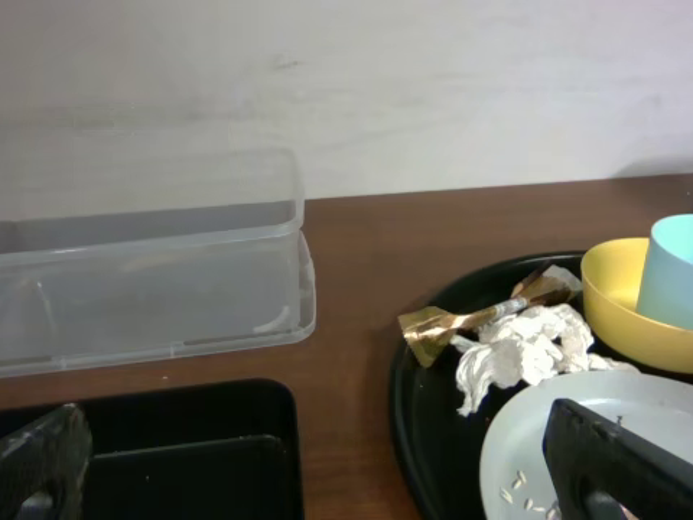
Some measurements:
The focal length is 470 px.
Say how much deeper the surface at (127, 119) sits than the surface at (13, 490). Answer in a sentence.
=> My estimate is 19.3 inches.
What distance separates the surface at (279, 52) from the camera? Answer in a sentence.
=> I'd estimate 21.1 inches.
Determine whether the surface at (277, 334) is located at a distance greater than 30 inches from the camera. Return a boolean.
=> False
